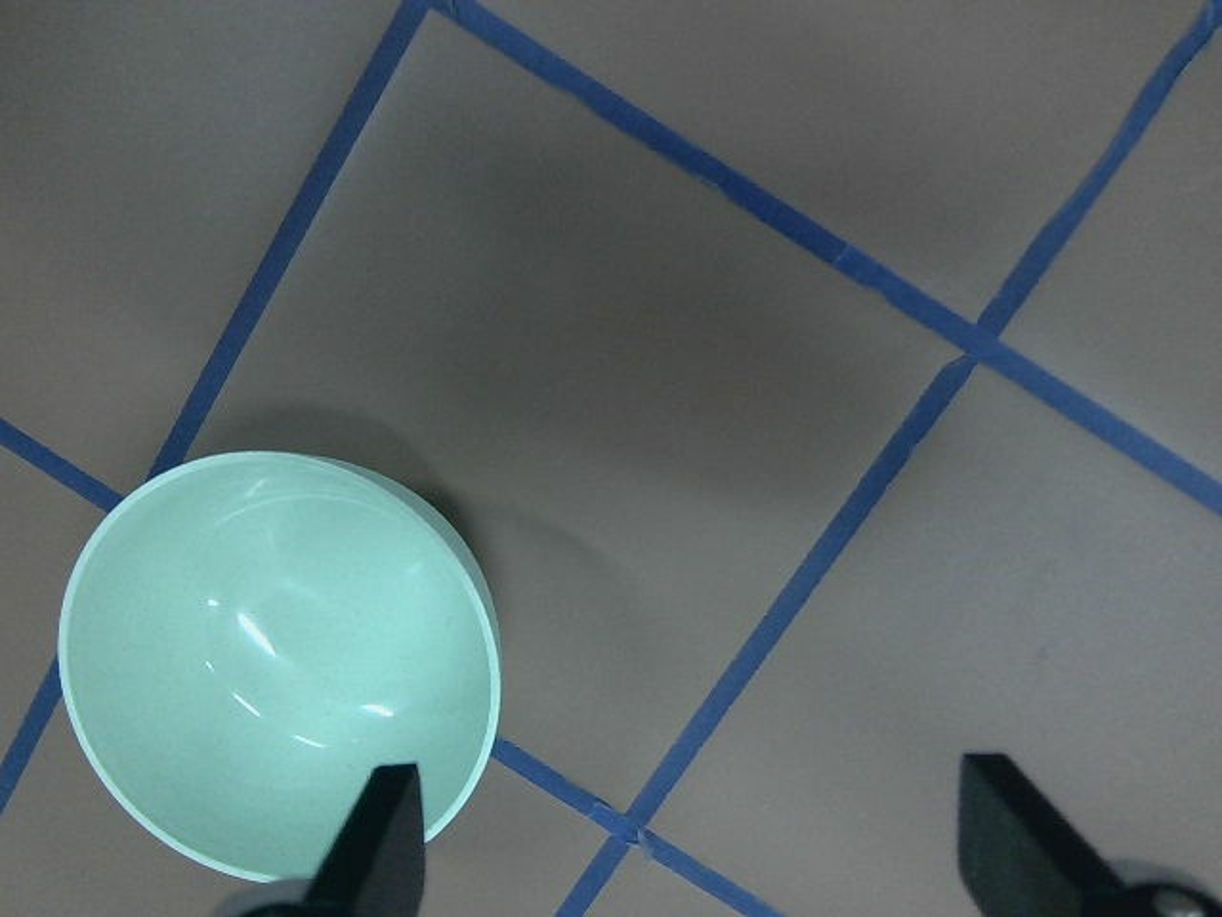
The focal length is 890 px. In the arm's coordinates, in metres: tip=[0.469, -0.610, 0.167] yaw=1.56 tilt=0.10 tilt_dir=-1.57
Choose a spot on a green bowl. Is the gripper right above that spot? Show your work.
Green bowl: pixel (277, 621)
Going straight down, the gripper lands at: (696, 569)
Gap right in the picture ≈ -0.157 m
Gap up in the picture ≈ -0.019 m
Picture right, in the arm's axes = (cos(yaw), sin(yaw)) = (cos(1.56), sin(1.56)) = (0.011, 1.000)
Picture up, in the arm's axes = (-sin(yaw), cos(yaw)) = (-1.000, 0.011)
Move = gap right × picture right + gap up × picture up = -0.157 × (0.011, 1.000) + (-0.019) × (-1.000, 0.011) = (0.017, -0.157) m
Target = tip + move = (0.469, -0.610) + (0.017, -0.157) = (0.486, -0.767) m
Length of the move = √(0.017² + (-0.157)²) = 0.158 m
Lined up (within 0.02 m)? 0.158 ≥ 0.02, so no
